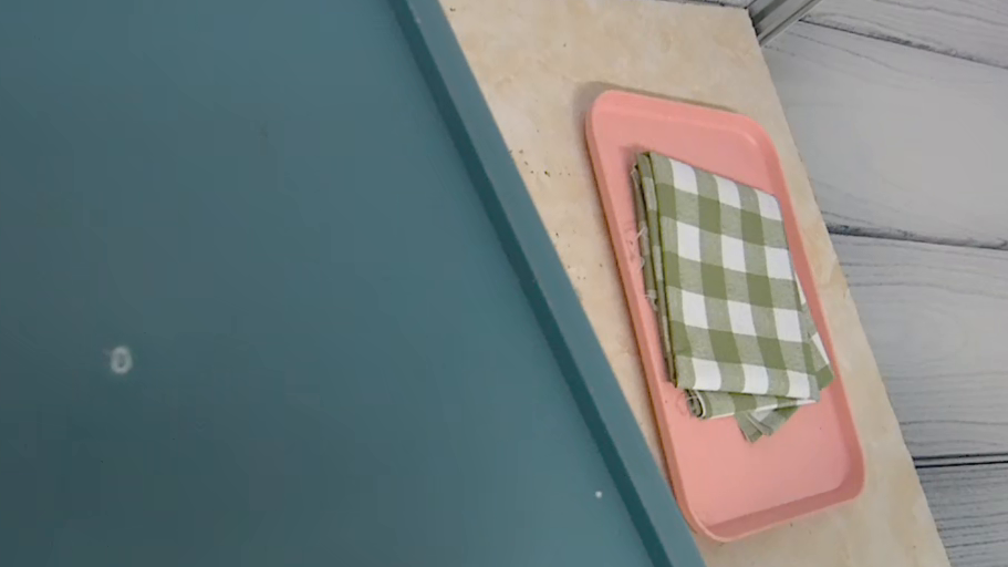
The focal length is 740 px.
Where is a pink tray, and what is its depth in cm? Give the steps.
Position in the image: (740, 486)
Endpoints: (672, 102), (780, 521)
Size in pixels = sqrt((780 - 672)^2 + (521 - 102)^2) = 433 px
Physical size: about 30.4 cm
Depth = focal length * physical size / size in pixels = 740 * 30.4 / 433 = 52.0 cm
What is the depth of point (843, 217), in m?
0.71
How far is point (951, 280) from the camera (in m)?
0.65
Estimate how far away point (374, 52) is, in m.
0.16
